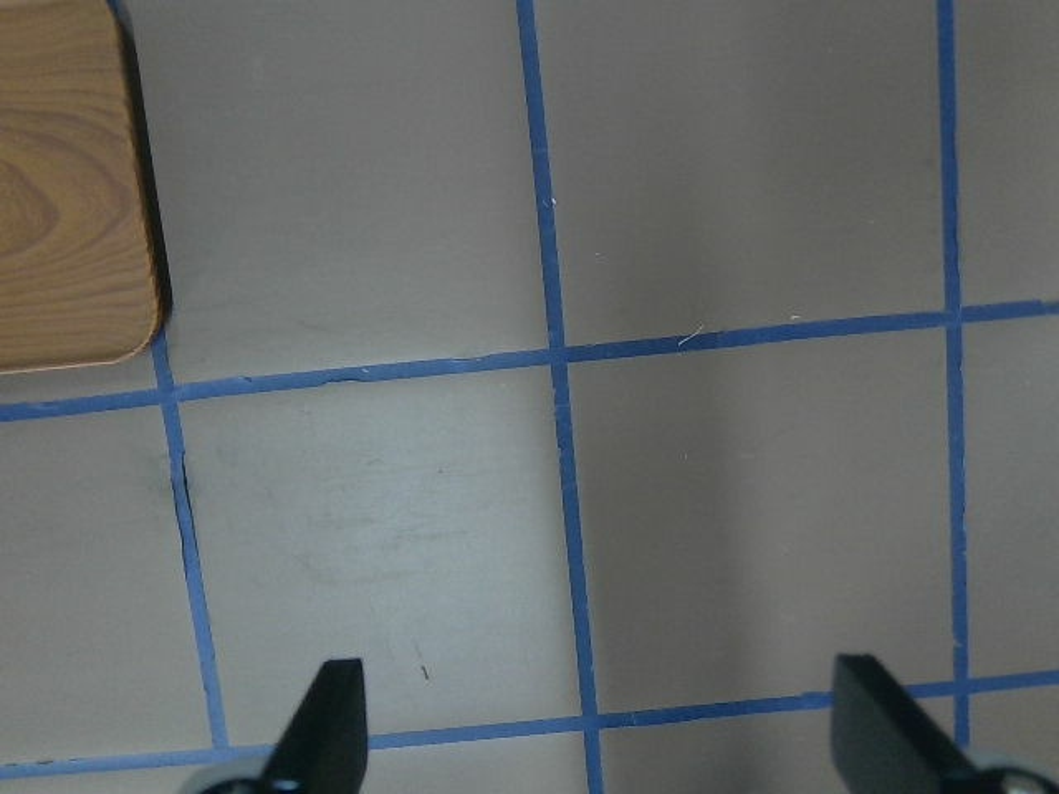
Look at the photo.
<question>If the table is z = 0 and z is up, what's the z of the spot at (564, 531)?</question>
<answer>approximately 0.0 cm</answer>
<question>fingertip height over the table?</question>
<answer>approximately 31.3 cm</answer>
